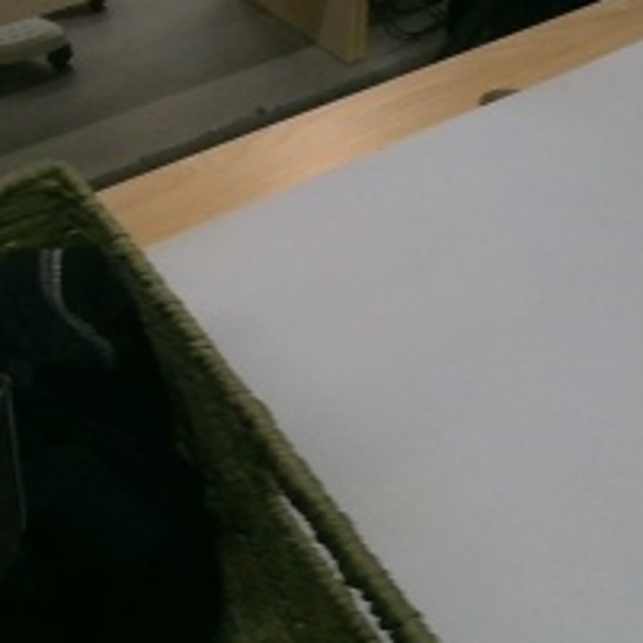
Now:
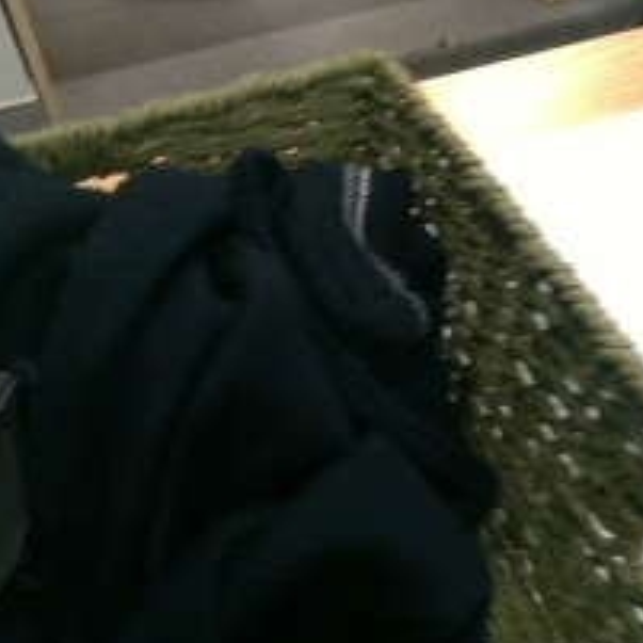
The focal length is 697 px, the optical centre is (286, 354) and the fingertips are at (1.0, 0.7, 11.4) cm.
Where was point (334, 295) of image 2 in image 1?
[27, 349]
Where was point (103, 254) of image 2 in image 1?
out of view
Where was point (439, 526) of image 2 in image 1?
[111, 502]
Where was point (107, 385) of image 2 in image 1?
out of view
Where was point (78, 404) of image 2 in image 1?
out of view
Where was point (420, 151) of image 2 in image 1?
[99, 230]
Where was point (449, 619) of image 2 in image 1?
[130, 565]
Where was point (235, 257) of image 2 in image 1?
out of view
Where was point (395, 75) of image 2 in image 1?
[70, 177]
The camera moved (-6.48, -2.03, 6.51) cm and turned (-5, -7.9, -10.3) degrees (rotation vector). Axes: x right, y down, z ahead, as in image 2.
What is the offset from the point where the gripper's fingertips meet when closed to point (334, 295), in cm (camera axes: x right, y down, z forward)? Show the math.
In image 1: (27, 349)
Lens distortion: small
Corrected for the turn = (27, 349) rotated by (5, 7.9, 10.3) degrees = (140, 253)
Parallax in x = 140 - 334 = -194 px
Pixels from centre = 140 - 286 = -146 px
Depth = (focal length * move right - pixels from centre * move ahead) / parallax = (697 * (-6.48) - (-146) * 6.51) / (-194) = (-4516.56 - (-950.46)) / (-194) = -3566.1 / (-194) = 18.4 cm
Right of the camera = (x - centre x) * depth / focal length = (334 - 286) * 18.4 / 697 = 1.3 cm
Down from the camera = (y - centre y) * depth / focal length = (295 - 354) * 18.4 / 697 = -1.6 cm
From the fingertips = (right, down, depth) - fingertips = (1.3, -1.6, 18.4) - (1.0, 0.7, 11.4) = (0.3, -2.3, 7.0) cm
Would closing now pinch that exact spot? no
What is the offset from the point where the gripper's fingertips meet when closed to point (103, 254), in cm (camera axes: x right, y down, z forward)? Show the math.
In image 1: out of view, so can't triangulate
Estimated depth: about 14.3 cm
Right of the camera = (x - centre x) * depth / focal length = (103 - 286) * 14.3 / 697 = -3.8 cm
Down from the camera = (y - centre y) * depth / focal length = (254 - 354) * 14.3 / 697 = -2.1 cm
From the fingertips = (right, down, depth) - fingertips = (-3.8, -2.1, 14.3) - (1.0, 0.7, 11.4) = (-4.8, -2.8, 2.9) cm
Would closing now pinch that exact spot? no
